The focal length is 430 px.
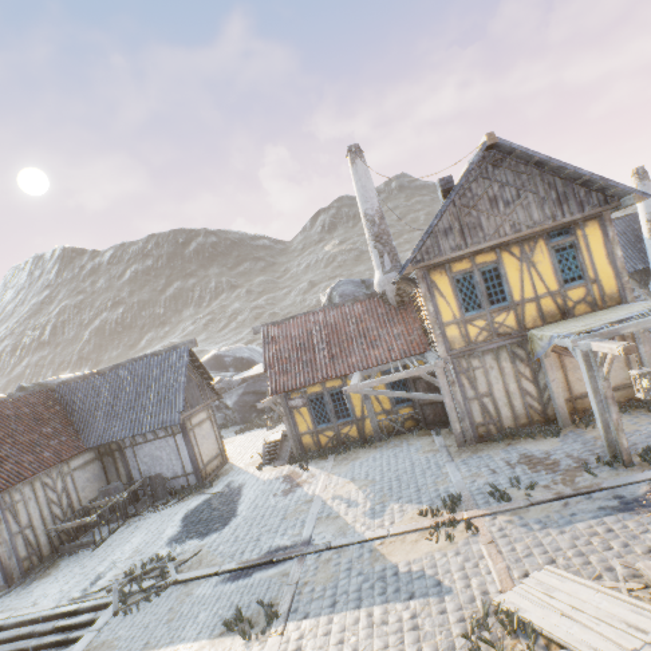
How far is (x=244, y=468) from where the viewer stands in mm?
18764

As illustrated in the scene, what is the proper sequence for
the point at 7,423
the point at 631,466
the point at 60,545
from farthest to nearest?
1. the point at 7,423
2. the point at 60,545
3. the point at 631,466

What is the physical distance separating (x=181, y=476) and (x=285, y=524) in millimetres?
7833

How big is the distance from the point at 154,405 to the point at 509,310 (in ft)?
46.4

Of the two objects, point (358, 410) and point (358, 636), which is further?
point (358, 410)

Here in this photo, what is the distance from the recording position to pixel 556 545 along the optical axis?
309 inches

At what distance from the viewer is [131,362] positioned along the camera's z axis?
19598mm

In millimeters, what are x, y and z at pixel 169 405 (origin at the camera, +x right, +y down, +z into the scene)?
(-6486, 3334, 17603)

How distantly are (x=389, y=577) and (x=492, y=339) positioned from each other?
800 centimetres

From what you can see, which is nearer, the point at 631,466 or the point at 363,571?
the point at 363,571

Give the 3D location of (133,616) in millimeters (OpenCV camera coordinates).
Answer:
(-4375, 6636, 9545)

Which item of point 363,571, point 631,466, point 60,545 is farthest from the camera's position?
point 60,545

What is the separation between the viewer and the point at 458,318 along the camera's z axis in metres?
13.7

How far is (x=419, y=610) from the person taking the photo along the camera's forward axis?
7.20 metres

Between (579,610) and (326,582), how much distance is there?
15.2ft

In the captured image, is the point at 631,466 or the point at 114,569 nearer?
the point at 631,466

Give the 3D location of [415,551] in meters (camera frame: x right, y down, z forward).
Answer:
(1.88, 4.73, 8.91)

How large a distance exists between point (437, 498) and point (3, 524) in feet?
44.0

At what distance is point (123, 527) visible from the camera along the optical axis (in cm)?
1567

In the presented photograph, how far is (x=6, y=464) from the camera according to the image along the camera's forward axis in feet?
47.5

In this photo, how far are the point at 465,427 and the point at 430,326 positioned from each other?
345 centimetres

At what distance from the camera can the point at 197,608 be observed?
9.14 m

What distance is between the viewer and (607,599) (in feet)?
20.2
